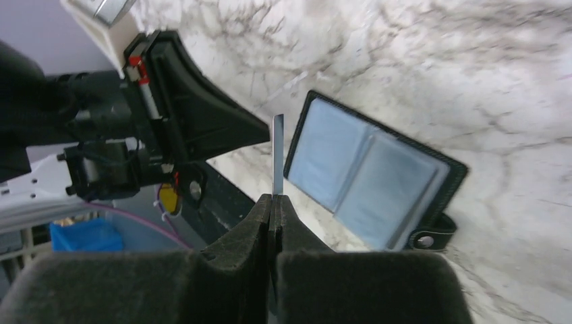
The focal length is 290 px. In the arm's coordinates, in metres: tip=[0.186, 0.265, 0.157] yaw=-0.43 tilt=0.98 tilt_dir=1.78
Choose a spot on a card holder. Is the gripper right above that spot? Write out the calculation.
Card holder: pixel (380, 179)
Going straight down, the gripper lands at: (381, 168)
Offset right in the image: about -0.001 m
Offset up in the image: about -0.009 m
Image right, in the arm's axes = (cos(yaw), sin(yaw)) = (cos(-0.43), sin(-0.43)) = (0.909, -0.417)
Image up, in the arm's axes = (-sin(yaw), cos(yaw)) = (0.417, 0.909)
Move = offset right * image right + offset up * image up = -0.001 * (0.909, -0.417) + (-0.009) * (0.417, 0.909) = (-0.005, -0.008) m
Goal = tip + move = (0.186, 0.265) + (-0.005, -0.008) = (0.181, 0.257) m
Distance to move = sqrt((-0.005)^2 + (-0.008)^2) = 0.009 m
Lined up (within 0.02 m)? 0.009 < 0.02, so yes
